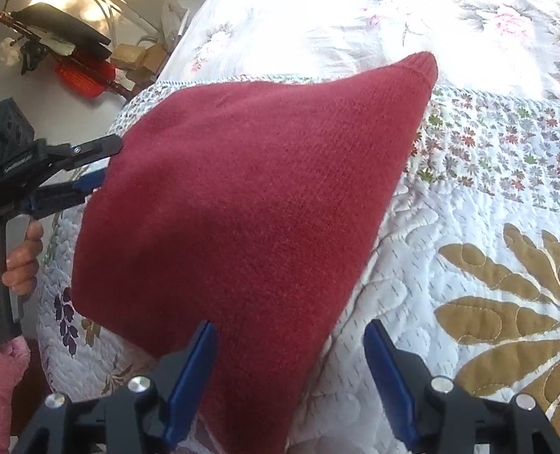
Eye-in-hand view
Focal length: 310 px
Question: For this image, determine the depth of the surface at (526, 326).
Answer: 10.9 cm or so.

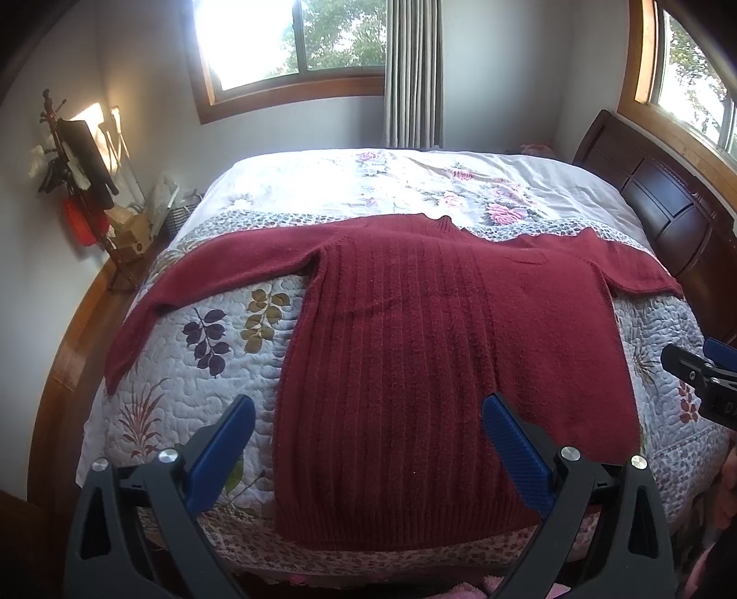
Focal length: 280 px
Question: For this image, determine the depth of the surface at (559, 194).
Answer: 84.8 cm or so.

